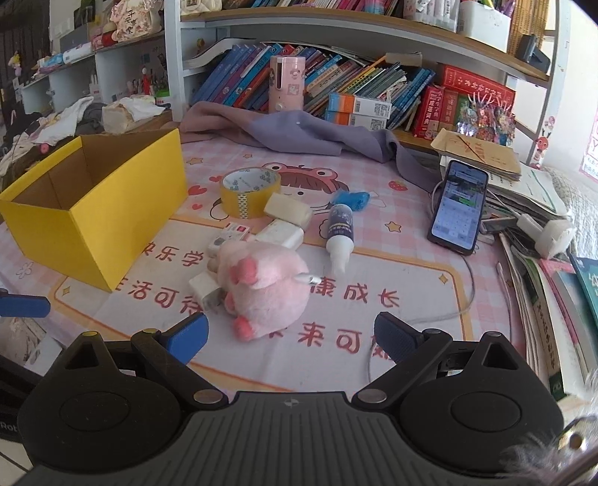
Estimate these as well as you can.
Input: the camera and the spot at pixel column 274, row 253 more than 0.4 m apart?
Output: no
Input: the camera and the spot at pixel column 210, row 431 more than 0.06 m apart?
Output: no
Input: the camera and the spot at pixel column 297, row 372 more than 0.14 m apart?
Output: yes
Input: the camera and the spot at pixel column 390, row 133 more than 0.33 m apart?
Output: yes
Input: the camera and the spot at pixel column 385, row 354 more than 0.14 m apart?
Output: yes
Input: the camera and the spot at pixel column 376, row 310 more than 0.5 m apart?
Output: no
